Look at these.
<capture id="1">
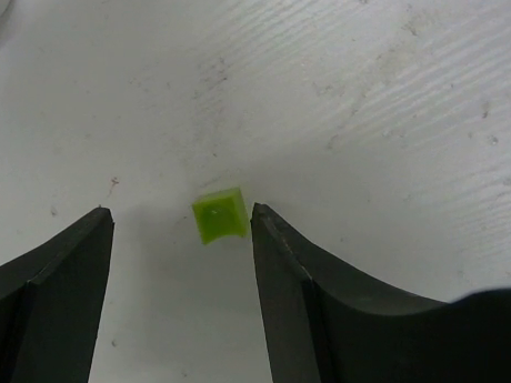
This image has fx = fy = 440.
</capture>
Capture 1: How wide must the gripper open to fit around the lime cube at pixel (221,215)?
around 0.020 meters

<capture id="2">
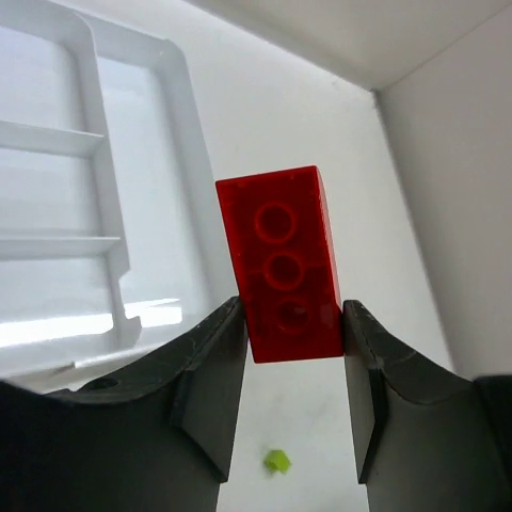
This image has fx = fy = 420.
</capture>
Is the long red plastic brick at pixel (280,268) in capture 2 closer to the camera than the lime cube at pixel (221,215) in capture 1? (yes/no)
yes

